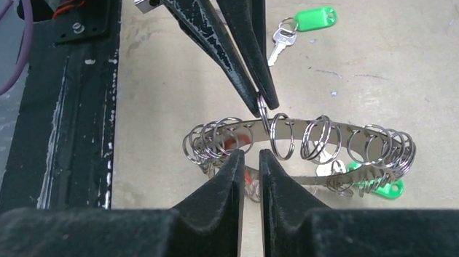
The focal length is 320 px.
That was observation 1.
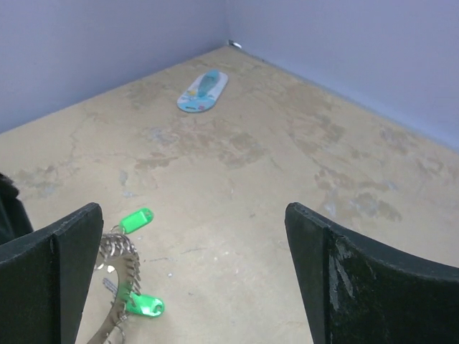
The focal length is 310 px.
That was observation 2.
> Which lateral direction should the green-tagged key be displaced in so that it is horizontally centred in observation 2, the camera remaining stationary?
right
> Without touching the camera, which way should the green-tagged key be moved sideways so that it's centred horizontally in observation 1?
left
